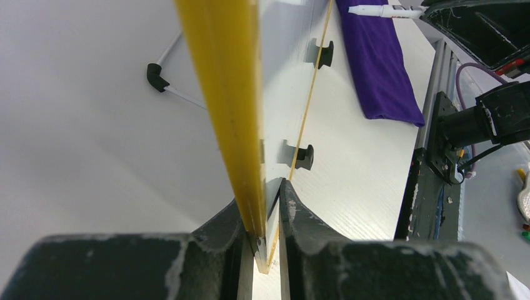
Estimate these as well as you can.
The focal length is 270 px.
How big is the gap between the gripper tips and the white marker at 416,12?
20.6 centimetres

